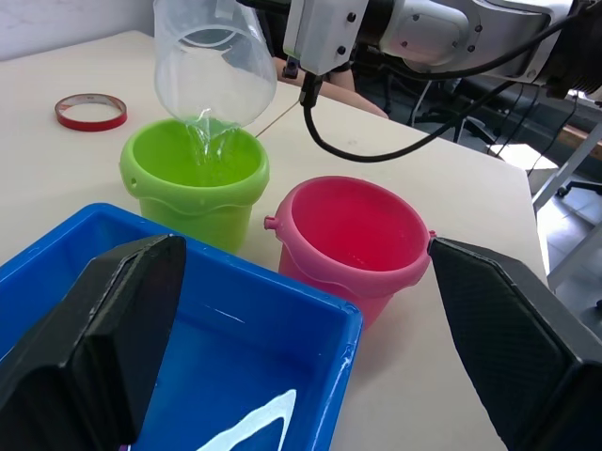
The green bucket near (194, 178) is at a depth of 13.8 in.
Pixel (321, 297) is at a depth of 9.2 in.
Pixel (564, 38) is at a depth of 10.8 in.
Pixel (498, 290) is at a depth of 2.8 in.
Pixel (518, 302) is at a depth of 2.6 in.
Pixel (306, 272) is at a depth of 10.0 in.
